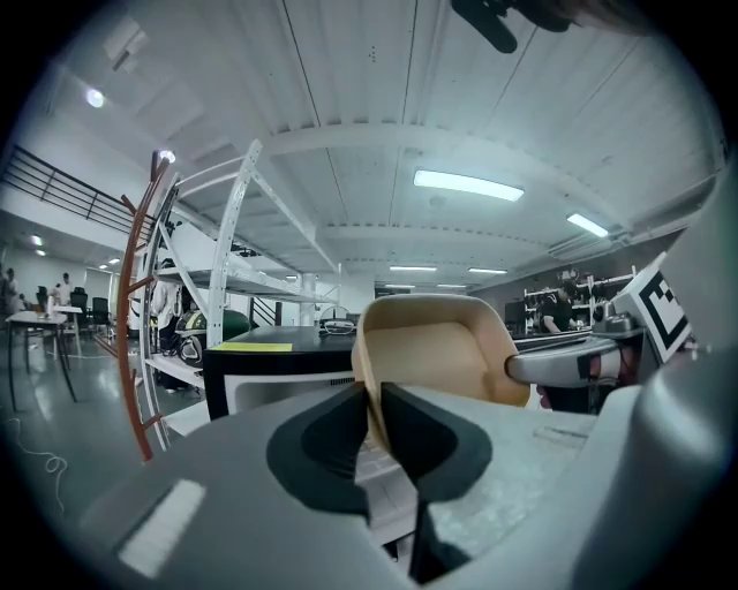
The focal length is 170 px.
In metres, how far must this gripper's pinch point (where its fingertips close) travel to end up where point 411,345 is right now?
0.057

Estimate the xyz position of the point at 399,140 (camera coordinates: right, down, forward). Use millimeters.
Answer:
(251, -1319, 1157)

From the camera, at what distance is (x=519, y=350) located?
0.228 meters

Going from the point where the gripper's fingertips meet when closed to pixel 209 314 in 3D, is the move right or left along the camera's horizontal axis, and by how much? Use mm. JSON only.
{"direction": "left", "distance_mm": 514}

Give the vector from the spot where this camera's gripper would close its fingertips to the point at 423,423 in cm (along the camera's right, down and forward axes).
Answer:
(1.6, 0.4, -4.3)

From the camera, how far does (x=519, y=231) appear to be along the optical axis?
255.7 centimetres

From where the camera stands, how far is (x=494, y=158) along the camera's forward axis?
3.743ft

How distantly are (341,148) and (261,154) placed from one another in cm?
77.5

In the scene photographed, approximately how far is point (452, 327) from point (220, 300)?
0.647 meters

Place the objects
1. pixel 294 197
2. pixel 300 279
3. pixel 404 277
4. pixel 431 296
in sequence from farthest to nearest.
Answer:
pixel 404 277
pixel 300 279
pixel 294 197
pixel 431 296

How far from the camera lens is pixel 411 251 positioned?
387.2 cm

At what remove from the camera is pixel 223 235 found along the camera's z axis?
1.532 feet

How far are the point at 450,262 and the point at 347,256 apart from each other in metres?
2.567

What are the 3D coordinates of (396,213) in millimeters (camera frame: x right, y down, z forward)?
(420, -1318, 2589)

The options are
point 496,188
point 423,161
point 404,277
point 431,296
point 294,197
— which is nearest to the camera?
point 431,296

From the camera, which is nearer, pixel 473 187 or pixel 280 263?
pixel 473 187

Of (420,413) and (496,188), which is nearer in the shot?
(420,413)

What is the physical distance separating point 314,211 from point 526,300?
525.6 centimetres

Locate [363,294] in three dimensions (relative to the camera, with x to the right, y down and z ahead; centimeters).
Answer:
(-15.7, -5.6, 466.0)

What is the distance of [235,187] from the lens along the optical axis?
487 millimetres

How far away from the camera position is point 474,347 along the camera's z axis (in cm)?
16.9

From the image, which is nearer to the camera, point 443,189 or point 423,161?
point 423,161

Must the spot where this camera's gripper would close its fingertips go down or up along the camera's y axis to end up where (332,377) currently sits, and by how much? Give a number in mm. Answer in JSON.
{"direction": "down", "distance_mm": 29}

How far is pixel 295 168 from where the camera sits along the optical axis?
5.373 feet

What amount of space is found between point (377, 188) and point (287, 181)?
110.0 cm

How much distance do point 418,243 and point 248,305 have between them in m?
3.811

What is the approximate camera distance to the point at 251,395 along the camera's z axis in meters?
0.137
